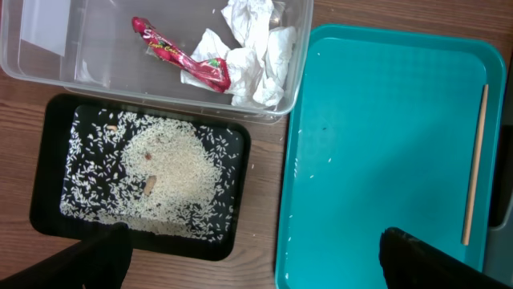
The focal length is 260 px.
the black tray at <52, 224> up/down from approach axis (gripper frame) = down: 0.19 meters
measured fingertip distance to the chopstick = 0.43 meters
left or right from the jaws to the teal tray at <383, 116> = right
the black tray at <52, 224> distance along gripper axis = 0.21 meters
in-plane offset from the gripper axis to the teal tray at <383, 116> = right: 0.19 meters; down: 0.06 meters
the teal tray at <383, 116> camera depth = 0.38 meters
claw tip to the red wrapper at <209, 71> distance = 0.29 meters
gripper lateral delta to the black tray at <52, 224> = left: 0.29 meters
